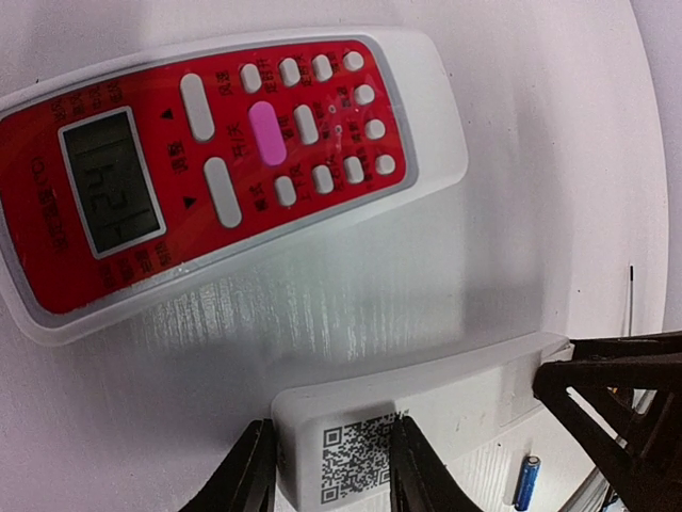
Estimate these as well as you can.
Centering the tool tip on the QR-code sticker at x=356, y=447 calls for a sideways translation of 0.7cm right.
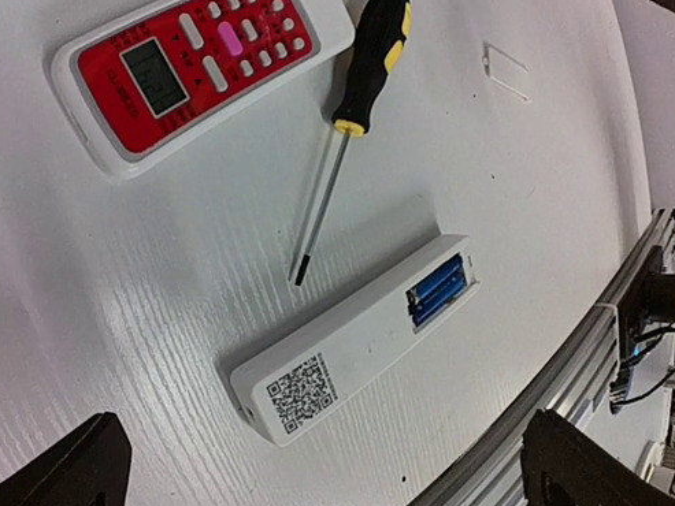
Centering the tool tip on the black-and-yellow screwdriver at x=384, y=25 calls for a sideways translation of 2.9cm right.
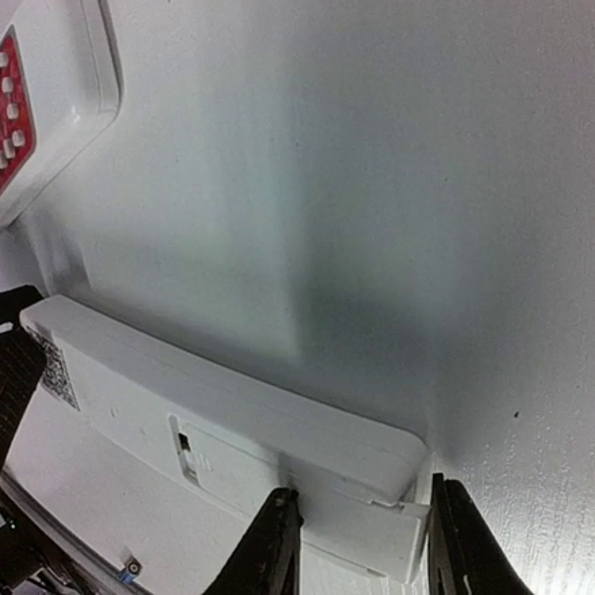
Centering the tool tip on the white remote control at x=45, y=95 calls for a sideways translation of 8.6cm left.
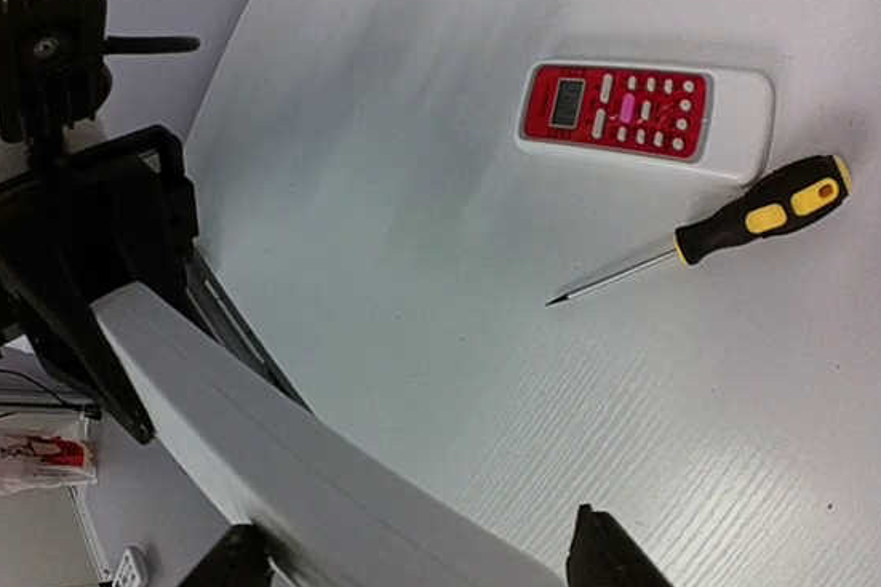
Centering the tool tip on the white remote control at x=633, y=114 calls for a sideways translation of 10.6cm right.
